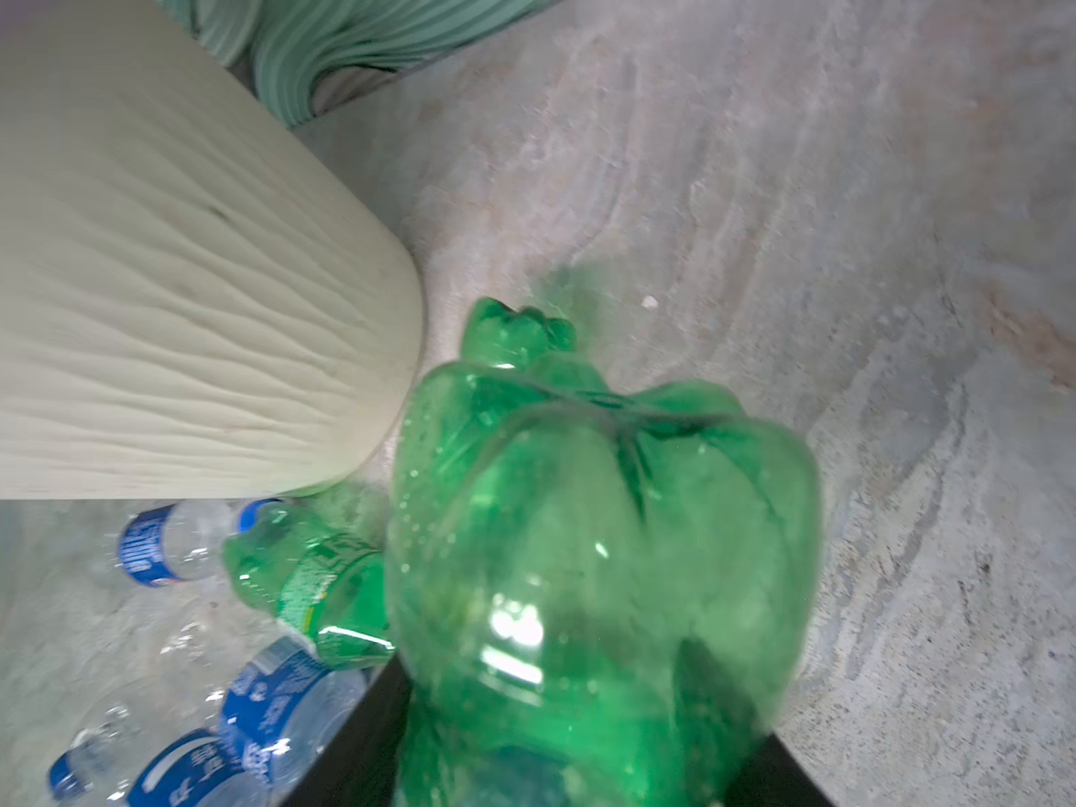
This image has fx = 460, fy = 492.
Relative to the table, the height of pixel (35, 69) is two hundred thirteen millimetres.
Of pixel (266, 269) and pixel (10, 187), pixel (10, 187) is higher.
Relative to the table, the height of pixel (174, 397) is one hundred thirty-nine millimetres.
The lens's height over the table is two hundred fifty-six millimetres.
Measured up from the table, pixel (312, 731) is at forty-seven millimetres.
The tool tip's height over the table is one hundred sixty millimetres.
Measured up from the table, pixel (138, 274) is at one hundred seventy-one millimetres.
